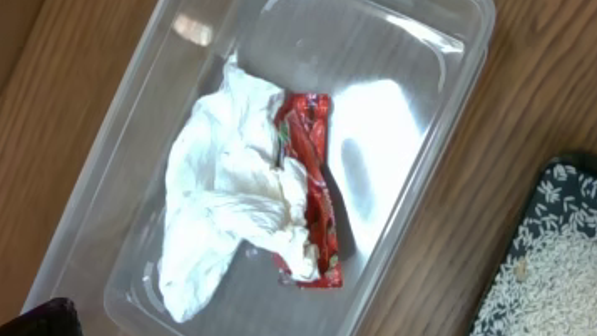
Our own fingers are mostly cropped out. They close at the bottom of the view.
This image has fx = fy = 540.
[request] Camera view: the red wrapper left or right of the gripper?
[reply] Left!
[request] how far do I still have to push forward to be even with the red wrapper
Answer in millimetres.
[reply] Approx. 285 mm.
